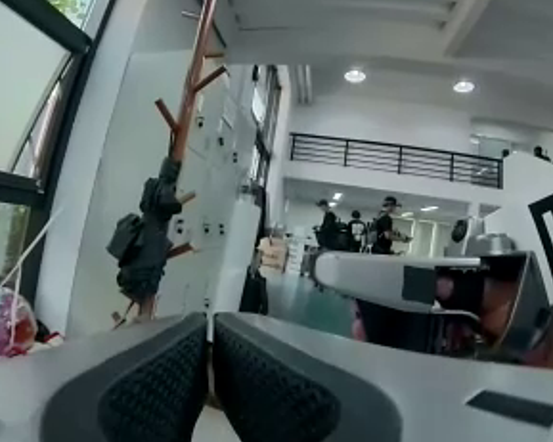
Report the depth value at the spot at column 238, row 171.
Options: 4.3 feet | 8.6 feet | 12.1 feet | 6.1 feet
6.1 feet

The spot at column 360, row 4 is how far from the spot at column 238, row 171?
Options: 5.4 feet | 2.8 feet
5.4 feet

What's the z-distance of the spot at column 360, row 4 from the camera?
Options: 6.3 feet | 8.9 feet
6.3 feet

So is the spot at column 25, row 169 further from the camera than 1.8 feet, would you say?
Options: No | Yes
Yes

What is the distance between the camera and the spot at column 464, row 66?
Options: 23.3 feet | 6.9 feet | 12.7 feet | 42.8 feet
6.9 feet

